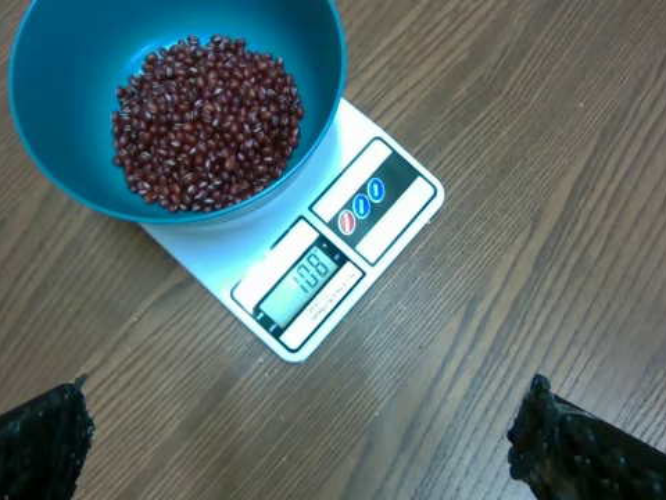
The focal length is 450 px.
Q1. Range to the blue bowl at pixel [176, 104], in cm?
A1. roughly 26.1 centimeters

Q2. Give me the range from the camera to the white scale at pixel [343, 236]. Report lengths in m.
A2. roughly 0.287 meters

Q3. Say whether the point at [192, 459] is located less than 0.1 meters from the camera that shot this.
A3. no

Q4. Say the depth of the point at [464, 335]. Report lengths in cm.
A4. roughly 29.4 centimeters

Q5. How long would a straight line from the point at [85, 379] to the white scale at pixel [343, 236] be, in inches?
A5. roughly 7.4 inches

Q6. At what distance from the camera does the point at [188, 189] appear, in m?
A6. roughly 0.255 meters

